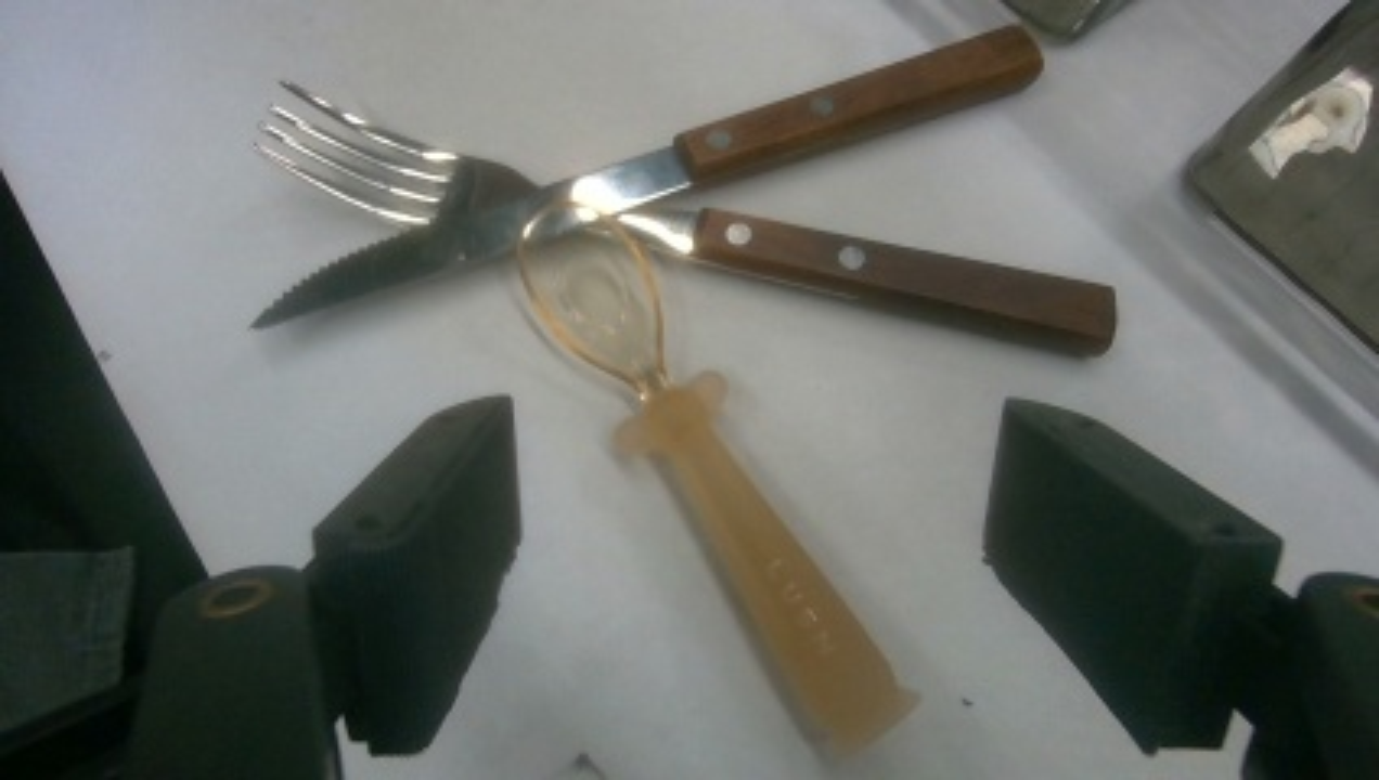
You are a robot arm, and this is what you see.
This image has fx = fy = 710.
<question>With an aperture of 0.03 m, is the gripper too narrow for the wooden handle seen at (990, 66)? Return a boolean.</question>
<answer>false</answer>
<question>So if the fork seen at (372, 167) were to go to where the wooden handle seen at (990, 66) is, what's that move in the camera's left/right, up/down and forward/back? In metres, please. No need to be exact.</question>
<answer>0.16 m to the right; 0.02 m up; 0.00 m back</answer>
<question>Hey, how would you shift the wooden handle seen at (990, 66) so it ends up where the translucent amber spoon seen at (587, 268) is? Use the camera's left/right, up/down and forward/back. In metres, please. No need to be exact.</question>
<answer>0.10 m to the left; 0.05 m down; 0.01 m back</answer>
